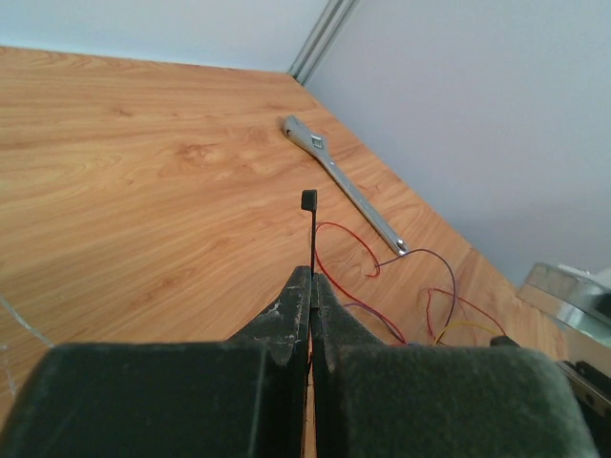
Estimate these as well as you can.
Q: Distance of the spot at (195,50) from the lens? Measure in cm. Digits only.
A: 51
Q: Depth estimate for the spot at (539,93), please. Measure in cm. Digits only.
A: 56
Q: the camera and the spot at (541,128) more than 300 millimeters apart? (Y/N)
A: Y.
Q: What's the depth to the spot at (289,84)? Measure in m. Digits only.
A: 0.65
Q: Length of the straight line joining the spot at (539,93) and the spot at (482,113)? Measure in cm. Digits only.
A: 8
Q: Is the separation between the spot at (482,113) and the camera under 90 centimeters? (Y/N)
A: Y.
